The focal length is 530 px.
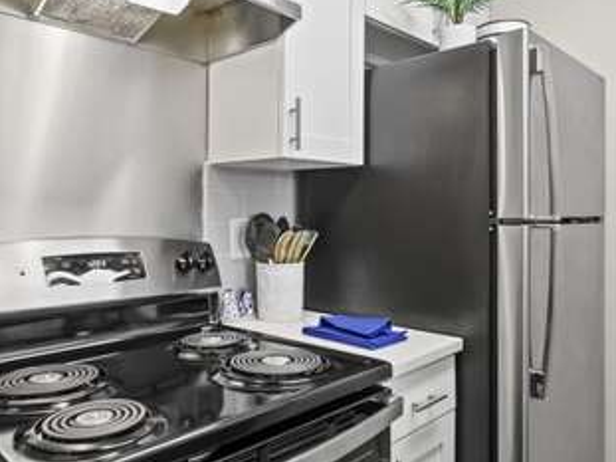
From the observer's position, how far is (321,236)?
2.01m

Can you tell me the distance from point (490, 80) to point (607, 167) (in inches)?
38.5

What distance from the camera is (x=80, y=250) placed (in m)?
1.39

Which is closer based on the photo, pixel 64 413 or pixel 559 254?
pixel 64 413

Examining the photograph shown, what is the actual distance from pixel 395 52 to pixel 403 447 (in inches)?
63.0

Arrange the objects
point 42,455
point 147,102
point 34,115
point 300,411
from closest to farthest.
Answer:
point 42,455 < point 300,411 < point 34,115 < point 147,102

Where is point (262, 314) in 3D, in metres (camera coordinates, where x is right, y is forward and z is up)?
(-0.16, 1.82, -0.28)

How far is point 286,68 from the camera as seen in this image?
1573 millimetres

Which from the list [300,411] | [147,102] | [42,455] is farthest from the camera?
[147,102]

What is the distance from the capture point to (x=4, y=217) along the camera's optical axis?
1283 mm

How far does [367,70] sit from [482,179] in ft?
2.05

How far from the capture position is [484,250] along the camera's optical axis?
5.10 feet

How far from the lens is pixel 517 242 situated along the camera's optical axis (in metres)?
1.53

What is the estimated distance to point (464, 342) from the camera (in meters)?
1.62

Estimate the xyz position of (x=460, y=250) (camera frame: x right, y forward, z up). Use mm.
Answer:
(436, 1614, -54)

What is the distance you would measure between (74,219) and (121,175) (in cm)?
20

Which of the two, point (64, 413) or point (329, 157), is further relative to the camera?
point (329, 157)

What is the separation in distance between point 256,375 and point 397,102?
1.05m

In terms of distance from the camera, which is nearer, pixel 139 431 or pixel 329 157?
pixel 139 431

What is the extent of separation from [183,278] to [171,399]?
607 mm

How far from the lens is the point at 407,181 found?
5.76 feet

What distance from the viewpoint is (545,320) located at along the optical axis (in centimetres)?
163

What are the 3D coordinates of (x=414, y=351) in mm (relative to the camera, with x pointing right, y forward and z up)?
(275, 1464, -317)
